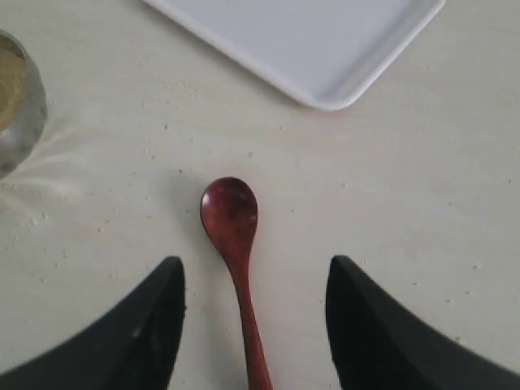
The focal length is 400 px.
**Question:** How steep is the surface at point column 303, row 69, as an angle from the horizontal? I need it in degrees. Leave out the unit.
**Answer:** 1

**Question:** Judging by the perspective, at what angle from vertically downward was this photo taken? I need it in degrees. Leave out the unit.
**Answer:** 24

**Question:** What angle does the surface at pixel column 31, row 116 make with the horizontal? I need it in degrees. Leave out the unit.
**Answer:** 83

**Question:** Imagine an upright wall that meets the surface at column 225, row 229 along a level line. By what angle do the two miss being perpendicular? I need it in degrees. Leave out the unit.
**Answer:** 12

